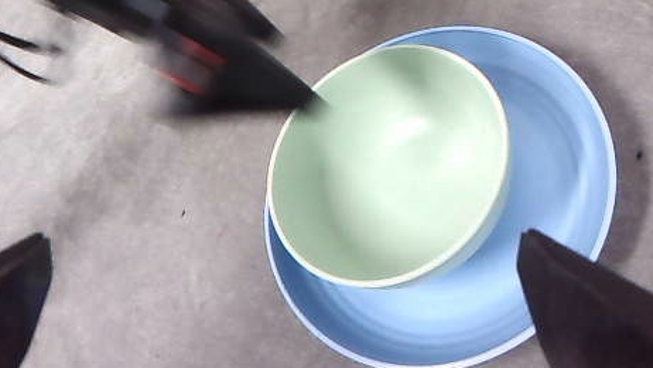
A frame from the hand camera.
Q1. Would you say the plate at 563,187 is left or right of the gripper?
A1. right

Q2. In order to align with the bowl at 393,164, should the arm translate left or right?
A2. right

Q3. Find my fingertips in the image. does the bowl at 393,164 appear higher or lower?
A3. higher

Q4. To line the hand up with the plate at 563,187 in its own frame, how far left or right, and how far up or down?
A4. right 14.3 centimetres and down 9.0 centimetres

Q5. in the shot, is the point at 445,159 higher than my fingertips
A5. yes

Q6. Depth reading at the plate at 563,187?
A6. 33.0 centimetres

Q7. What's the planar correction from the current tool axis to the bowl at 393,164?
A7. right 6.7 centimetres and down 10.6 centimetres

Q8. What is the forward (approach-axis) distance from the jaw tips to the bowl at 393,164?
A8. 24.4 centimetres

